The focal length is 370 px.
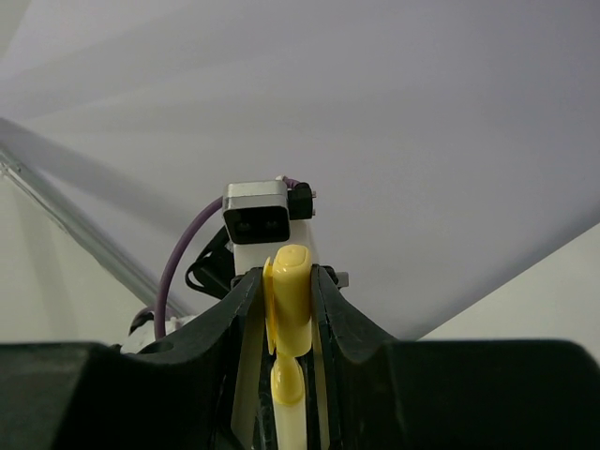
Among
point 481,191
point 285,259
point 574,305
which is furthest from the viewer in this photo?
point 481,191

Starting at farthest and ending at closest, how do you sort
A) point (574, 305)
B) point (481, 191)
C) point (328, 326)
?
point (481, 191) > point (574, 305) > point (328, 326)

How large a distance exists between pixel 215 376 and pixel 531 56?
62.2 cm

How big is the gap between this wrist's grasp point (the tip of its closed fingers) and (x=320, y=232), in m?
0.533

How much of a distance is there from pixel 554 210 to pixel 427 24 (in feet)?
1.146

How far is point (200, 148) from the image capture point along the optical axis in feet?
2.173

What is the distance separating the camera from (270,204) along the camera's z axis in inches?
9.31

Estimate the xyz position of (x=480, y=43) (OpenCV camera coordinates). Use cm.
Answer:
(25.5, -26.3, 52.4)

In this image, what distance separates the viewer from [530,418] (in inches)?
1.18

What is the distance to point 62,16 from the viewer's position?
635mm

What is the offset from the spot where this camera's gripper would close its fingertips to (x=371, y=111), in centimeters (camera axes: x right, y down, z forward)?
(11.6, -20.4, 43.8)

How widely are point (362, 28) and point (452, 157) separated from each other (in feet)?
0.792

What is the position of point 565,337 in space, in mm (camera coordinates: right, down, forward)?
(322, 133, 446)

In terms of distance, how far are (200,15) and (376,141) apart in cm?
34.6

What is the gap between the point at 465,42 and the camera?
1.730 ft

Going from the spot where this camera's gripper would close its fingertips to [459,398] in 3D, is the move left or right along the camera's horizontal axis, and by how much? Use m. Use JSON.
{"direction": "right", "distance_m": 0.019}

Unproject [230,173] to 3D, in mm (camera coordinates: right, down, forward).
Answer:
(-129, -97, 669)

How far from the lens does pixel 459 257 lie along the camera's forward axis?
64.3cm

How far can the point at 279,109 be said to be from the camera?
2.009 ft

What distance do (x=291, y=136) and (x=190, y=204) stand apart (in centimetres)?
23.8

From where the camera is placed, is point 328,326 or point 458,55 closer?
point 328,326

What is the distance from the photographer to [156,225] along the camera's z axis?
739 millimetres

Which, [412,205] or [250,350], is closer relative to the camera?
[250,350]

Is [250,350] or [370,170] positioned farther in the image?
[370,170]

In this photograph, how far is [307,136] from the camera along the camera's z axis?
620 millimetres

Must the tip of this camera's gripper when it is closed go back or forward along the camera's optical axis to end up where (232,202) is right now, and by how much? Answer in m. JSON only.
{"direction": "forward", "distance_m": 0.089}

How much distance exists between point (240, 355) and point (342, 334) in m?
0.029
